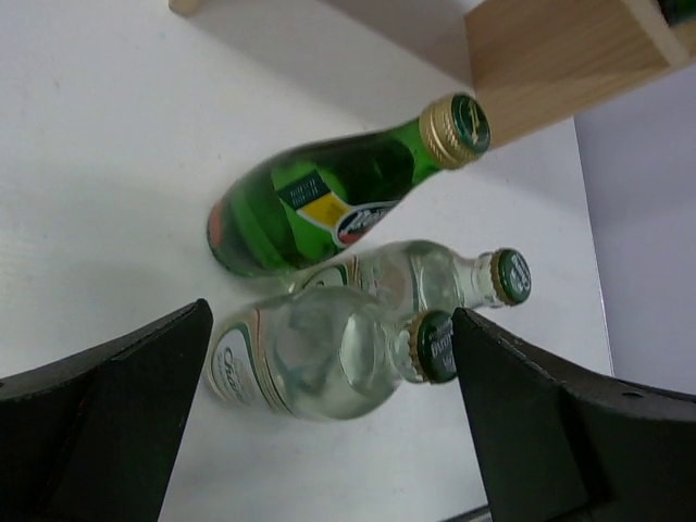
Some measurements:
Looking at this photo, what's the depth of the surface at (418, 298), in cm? Roughly 22.7 centimeters from the viewpoint.
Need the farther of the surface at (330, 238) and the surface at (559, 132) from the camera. It's the surface at (559, 132).
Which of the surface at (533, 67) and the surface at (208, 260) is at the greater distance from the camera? The surface at (533, 67) is further away.
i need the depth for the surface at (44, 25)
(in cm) Roughly 24.1 centimeters.
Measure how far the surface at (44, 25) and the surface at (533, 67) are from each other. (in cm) About 47.4 centimeters.
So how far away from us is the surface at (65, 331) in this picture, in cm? Somewhere near 22.3 centimeters.
